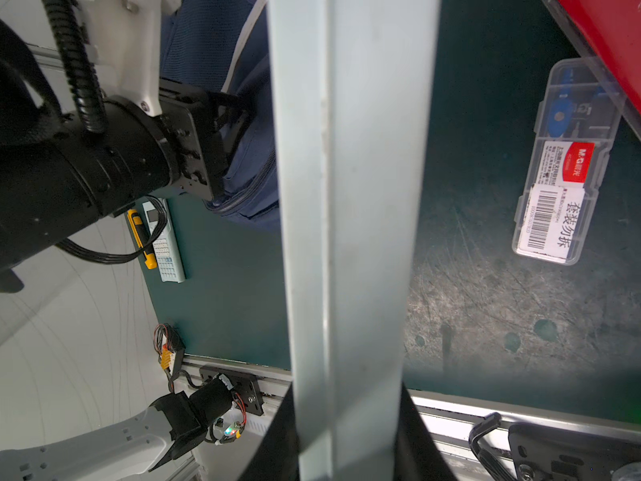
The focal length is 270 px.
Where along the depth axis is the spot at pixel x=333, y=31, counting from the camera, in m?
0.041 m
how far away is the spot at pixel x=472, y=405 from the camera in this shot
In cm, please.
25.8 cm
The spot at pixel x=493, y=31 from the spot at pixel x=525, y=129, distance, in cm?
7.3 cm
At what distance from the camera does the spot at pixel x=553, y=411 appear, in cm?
21.4 cm
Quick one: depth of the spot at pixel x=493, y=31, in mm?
187 mm
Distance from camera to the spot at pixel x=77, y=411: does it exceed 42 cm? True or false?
true
